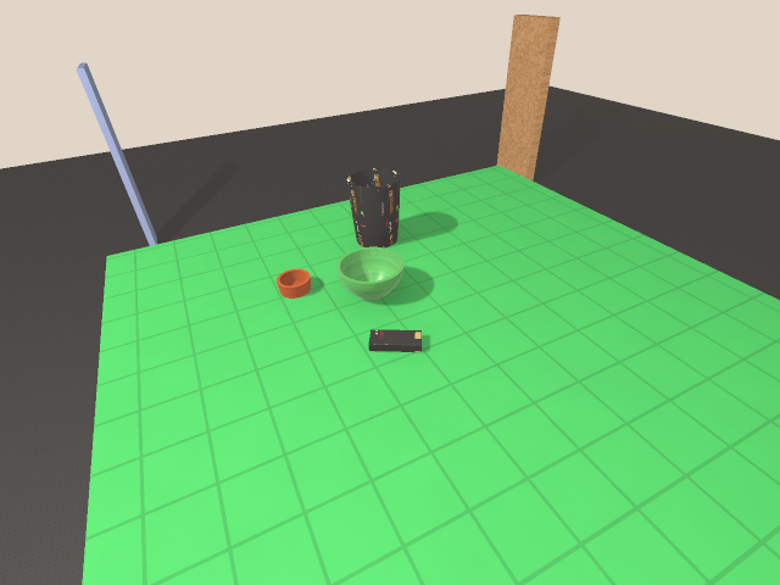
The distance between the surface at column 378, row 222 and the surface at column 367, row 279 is 10 cm.
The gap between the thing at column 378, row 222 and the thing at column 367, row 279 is 6 cm.
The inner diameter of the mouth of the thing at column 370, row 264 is 7 cm.
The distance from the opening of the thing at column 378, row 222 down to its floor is 9 cm.
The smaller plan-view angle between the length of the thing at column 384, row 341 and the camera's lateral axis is 4 degrees.
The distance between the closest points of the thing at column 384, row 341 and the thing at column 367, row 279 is 5 cm.
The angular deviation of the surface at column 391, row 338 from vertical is 88 degrees.
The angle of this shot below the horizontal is 36 degrees.
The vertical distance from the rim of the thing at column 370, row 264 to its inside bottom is 4 cm.
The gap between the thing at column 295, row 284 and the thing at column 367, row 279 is 4 cm.
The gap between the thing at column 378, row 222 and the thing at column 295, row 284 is 11 cm.
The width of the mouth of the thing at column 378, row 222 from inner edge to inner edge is 7 cm.
